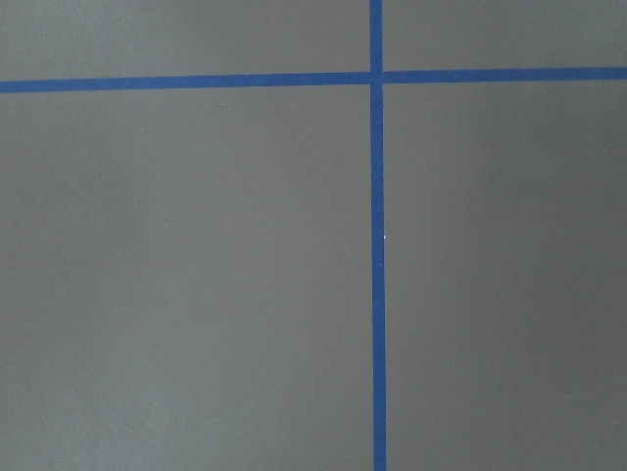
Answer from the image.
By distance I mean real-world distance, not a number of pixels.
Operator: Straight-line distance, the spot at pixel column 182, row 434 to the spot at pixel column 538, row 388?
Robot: ~29.2 centimetres.
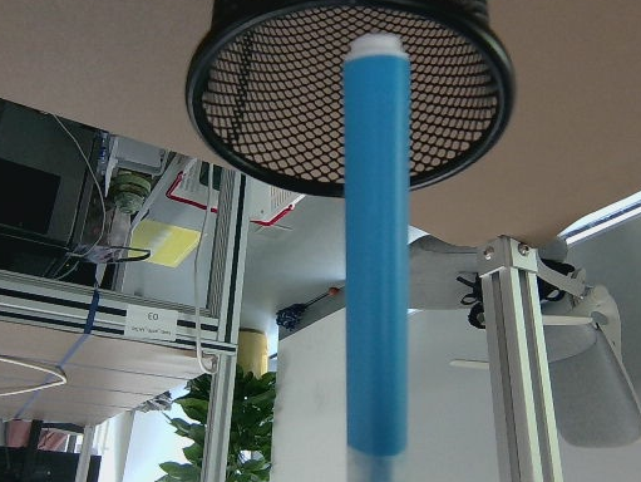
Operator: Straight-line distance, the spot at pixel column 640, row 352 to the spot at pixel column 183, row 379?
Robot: ~127.0 centimetres.
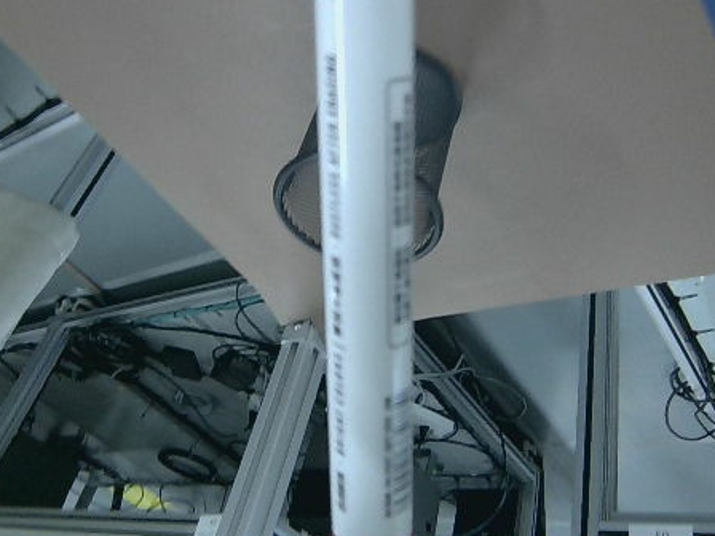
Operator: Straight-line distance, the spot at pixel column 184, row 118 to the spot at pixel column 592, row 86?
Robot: ~27.3 centimetres.
